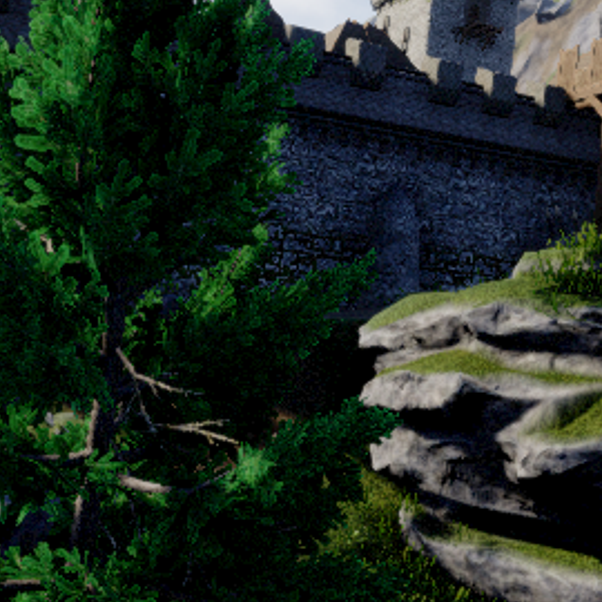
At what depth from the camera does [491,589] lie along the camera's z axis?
1423cm

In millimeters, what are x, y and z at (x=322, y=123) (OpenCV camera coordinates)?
(750, -7769, 31502)

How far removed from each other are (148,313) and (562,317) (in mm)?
10606

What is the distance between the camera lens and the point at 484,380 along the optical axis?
46.8 ft

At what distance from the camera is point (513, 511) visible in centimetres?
1433

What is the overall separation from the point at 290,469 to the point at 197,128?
6.72 ft

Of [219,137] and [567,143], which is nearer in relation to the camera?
[219,137]

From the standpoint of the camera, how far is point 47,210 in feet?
15.0

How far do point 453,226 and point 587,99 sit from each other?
8302mm

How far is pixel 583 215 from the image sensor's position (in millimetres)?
38446

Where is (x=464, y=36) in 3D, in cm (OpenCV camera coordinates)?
(1485, -2487, 6958)

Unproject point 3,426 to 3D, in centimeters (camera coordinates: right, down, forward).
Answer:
(-183, 77, 417)

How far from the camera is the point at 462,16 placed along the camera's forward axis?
69836mm

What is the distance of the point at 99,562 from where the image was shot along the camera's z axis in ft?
15.7

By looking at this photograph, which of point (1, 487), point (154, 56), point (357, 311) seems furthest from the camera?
point (357, 311)

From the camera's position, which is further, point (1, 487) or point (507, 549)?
point (507, 549)

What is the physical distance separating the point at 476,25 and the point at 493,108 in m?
37.9

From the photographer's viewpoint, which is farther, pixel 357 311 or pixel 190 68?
pixel 357 311

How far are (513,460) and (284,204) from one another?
1907 cm

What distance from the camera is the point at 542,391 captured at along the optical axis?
1388cm

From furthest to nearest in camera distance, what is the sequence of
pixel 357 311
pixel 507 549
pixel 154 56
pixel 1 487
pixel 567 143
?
pixel 567 143
pixel 357 311
pixel 507 549
pixel 154 56
pixel 1 487

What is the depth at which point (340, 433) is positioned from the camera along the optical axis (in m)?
3.71

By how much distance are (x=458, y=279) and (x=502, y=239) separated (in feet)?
10.5
